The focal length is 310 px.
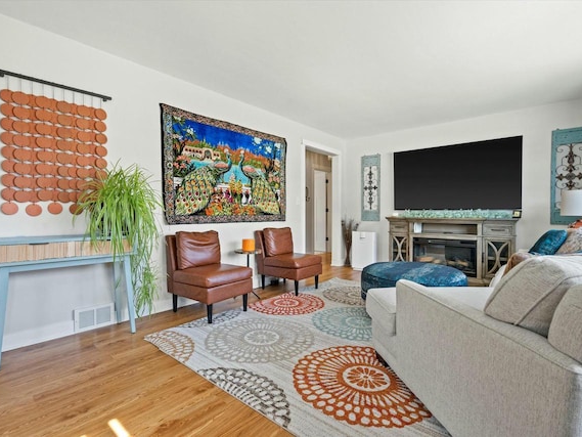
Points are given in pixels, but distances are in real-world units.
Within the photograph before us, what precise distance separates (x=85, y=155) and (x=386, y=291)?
2.76m

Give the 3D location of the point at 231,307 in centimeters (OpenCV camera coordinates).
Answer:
(-64, 96, 335)

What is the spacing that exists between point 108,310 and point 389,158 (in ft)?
16.1

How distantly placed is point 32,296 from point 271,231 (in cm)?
253

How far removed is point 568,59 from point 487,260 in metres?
2.58

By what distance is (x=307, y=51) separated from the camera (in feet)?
9.20

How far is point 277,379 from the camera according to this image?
1908 mm

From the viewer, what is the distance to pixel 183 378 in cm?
195

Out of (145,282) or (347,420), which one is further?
(145,282)

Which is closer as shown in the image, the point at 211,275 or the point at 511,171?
the point at 211,275

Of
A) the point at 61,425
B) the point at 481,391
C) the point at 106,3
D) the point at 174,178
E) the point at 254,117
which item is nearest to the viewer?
the point at 481,391

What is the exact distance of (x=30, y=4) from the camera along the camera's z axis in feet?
7.25

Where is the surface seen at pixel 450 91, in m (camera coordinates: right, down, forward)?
(1.95, -1.55, 3.78)

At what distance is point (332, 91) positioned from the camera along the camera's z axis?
3740 millimetres

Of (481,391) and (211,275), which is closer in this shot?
(481,391)

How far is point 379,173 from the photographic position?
577 centimetres

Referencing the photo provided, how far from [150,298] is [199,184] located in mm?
1364

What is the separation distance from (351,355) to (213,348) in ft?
3.35

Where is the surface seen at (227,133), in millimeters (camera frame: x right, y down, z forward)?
(-804, -1078, 3921)

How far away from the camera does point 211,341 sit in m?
2.46

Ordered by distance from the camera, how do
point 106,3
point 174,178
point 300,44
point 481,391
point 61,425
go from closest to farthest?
1. point 481,391
2. point 61,425
3. point 106,3
4. point 300,44
5. point 174,178

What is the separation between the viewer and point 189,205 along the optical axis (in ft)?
11.5

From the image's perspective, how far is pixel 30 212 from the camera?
7.98 feet
